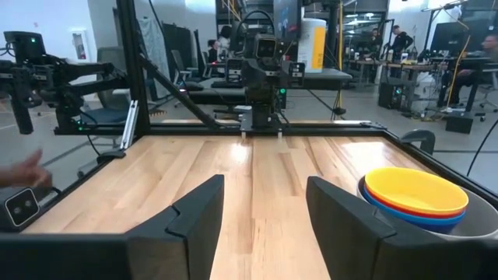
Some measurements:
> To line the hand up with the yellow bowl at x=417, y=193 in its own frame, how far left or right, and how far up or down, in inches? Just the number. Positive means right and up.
+9.7, -5.9
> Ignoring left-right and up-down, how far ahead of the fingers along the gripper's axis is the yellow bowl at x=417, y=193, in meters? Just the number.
0.232
